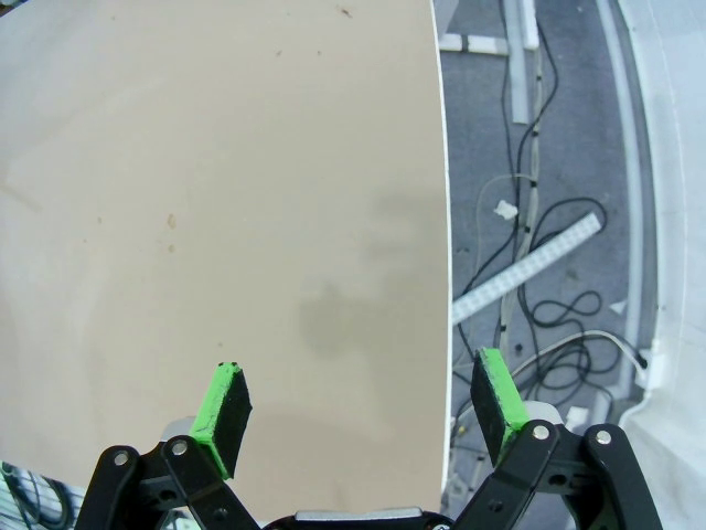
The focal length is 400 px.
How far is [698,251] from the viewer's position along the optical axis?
0.893m

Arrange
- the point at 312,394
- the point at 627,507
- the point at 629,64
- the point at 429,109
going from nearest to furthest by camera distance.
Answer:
the point at 627,507 < the point at 429,109 < the point at 312,394 < the point at 629,64

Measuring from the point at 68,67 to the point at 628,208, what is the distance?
146.1 cm

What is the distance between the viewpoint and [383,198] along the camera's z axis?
30.1cm

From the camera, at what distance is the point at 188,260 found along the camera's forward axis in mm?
309

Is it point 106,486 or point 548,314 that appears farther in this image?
point 548,314

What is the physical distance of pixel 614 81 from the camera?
1059 mm

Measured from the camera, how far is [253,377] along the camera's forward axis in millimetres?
318

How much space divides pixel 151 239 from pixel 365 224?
0.590 feet

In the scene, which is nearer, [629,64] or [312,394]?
[312,394]

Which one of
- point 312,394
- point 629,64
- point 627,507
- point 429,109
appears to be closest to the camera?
point 627,507

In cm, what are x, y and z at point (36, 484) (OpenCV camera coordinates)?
(-51.4, 34.3, 43.2)

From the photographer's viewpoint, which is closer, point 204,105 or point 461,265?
point 204,105

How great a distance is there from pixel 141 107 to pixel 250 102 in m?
0.104

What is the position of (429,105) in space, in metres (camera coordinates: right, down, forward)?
(0.059, -0.131, 0.291)

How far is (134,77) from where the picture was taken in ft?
0.962

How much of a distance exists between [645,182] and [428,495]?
4.297ft

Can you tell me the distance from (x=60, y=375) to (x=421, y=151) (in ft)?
1.342

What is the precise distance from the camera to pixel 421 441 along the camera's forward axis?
322 millimetres

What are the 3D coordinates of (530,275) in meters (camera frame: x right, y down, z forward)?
(0.543, 0.009, 1.153)

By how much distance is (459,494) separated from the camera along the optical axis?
1235 millimetres

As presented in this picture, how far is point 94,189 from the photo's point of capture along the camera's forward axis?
0.304 m
